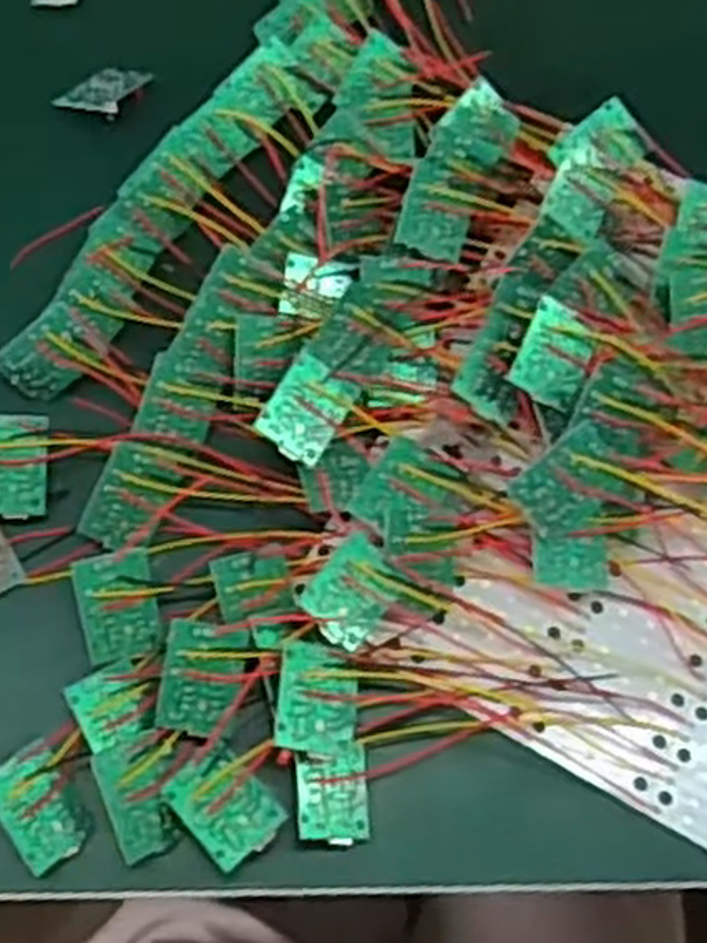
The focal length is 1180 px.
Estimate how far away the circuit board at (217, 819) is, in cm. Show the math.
Edge pixels: (189, 761), (263, 851)
Actual size ≈ 3.7 cm
Apparent size = √((263 − 189)² + (851 − 761)²) = 117 px
Distance from the camera = focal length × actual size ÷ apparent size = 1180 × 3.7 ÷ 117 = 37.3 cm
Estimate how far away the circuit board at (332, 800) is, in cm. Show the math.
Edge pixels: (353, 742), (353, 845)
Actual size ≈ 3.3 cm
Apparent size = 845 − 742 = 103 px
Distance from the camera = focal length × actual size ÷ apparent size = 1180 × 3.3 ÷ 103 = 37.8 cm
